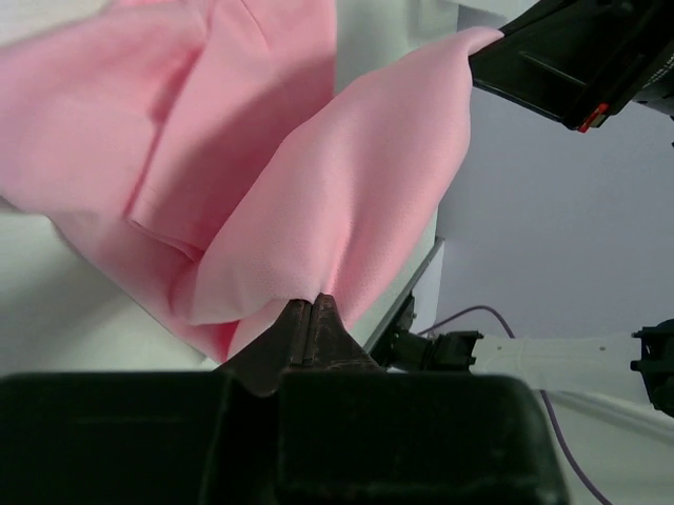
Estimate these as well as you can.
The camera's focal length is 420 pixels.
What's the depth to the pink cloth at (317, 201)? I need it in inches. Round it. approx. 6 in
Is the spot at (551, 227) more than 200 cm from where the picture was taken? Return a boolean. false
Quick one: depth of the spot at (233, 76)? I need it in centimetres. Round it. approx. 23 cm
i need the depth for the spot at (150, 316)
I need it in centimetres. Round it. approx. 23 cm
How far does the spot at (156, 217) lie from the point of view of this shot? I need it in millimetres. approx. 205 mm
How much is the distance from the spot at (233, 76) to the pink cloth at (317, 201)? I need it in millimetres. approx. 115 mm
